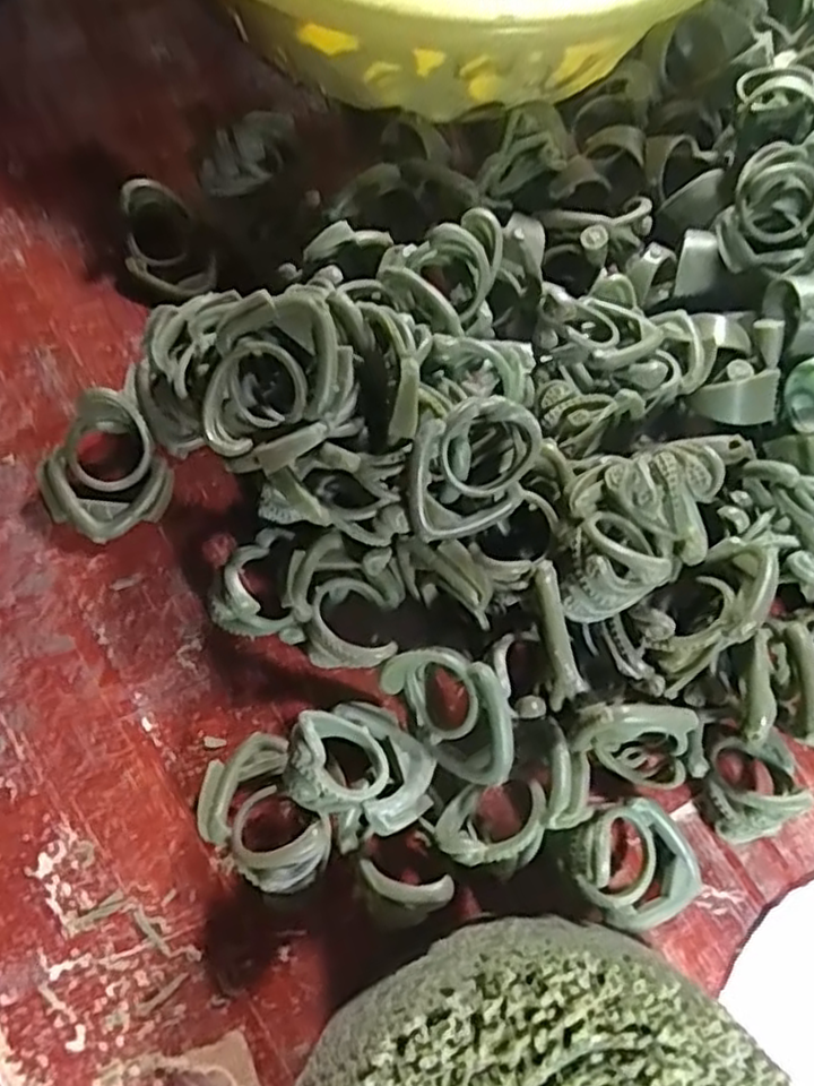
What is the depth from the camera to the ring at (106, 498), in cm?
21.2
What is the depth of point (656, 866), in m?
0.176
